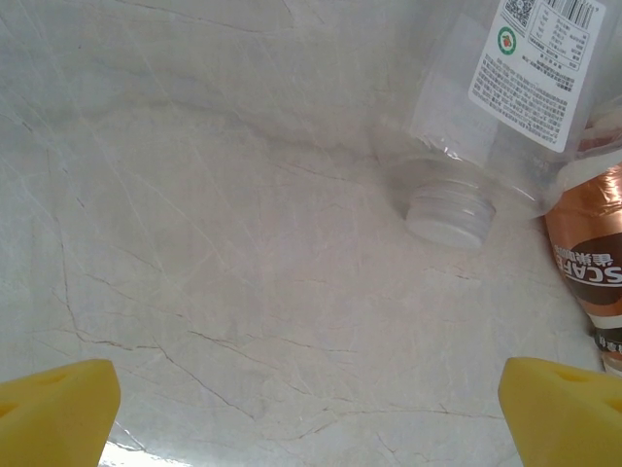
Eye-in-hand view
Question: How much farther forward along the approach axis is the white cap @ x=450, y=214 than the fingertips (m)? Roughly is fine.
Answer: ~0.10 metres

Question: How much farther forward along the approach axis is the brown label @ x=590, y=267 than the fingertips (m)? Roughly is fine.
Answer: ~0.11 metres

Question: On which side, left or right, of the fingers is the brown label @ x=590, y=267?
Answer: right

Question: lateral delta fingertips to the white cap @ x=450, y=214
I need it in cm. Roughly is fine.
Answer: right: 7 centimetres

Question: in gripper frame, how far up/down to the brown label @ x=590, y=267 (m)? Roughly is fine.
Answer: down: 0.04 metres

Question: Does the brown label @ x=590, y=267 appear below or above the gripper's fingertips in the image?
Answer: above

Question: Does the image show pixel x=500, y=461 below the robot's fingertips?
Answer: yes

